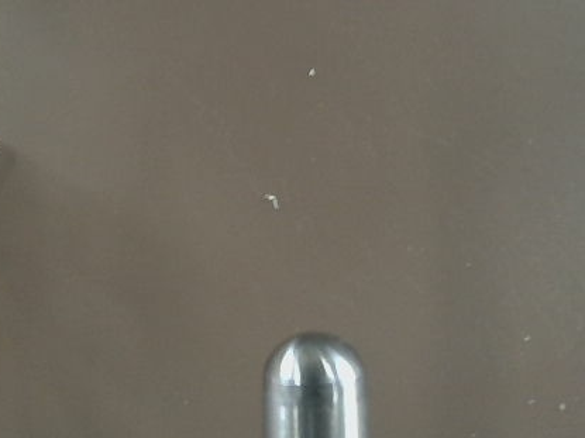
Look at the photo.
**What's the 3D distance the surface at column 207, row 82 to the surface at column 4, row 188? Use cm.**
10.3 cm

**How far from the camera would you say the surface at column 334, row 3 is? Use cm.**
30.5 cm

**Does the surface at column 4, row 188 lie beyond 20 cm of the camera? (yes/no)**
yes

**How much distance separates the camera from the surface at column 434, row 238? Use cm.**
29.1 cm

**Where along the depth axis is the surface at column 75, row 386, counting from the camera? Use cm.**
28.1 cm

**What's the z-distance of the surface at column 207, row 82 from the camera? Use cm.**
29.9 cm

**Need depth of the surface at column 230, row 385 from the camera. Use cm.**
28.2 cm

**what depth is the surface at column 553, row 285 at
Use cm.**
29.0 cm

